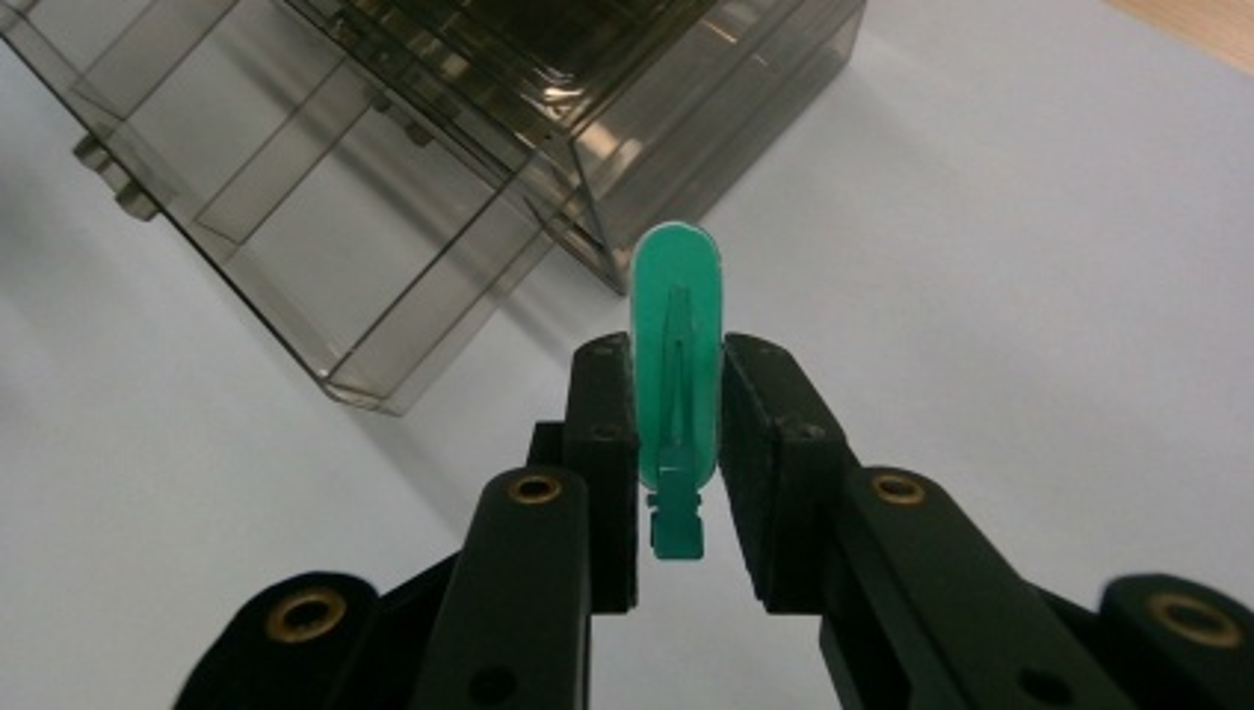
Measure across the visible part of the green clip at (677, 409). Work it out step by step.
Real size ≈ 4.8 cm
Opposite edges: (677, 223), (677, 557)
Size in the image = 557 − 223 = 334 px
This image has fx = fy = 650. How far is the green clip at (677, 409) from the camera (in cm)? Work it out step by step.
Distance = focal length × real size / size in the image = 650 × 4.8 / 334 = 9.3 cm
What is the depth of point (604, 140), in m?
0.157
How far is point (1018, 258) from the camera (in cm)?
22.6
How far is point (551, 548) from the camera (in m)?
0.063
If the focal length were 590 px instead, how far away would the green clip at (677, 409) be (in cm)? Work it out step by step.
Distance = focal length × real size / size in the image = 590 × 4.8 / 334 = 8.5 cm
